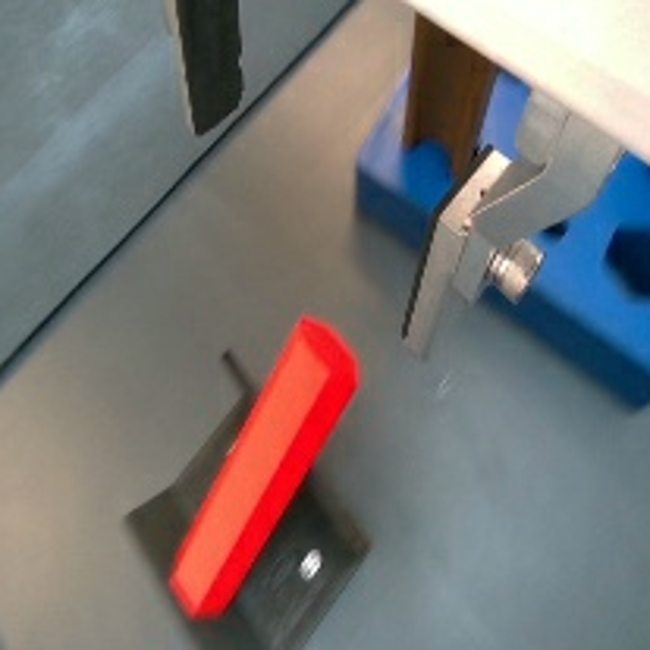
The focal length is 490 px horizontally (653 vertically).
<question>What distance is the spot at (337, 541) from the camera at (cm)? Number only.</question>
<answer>33</answer>
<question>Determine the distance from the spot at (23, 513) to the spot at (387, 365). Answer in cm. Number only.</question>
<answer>28</answer>
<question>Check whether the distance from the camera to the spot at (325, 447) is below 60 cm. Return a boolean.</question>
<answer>True</answer>
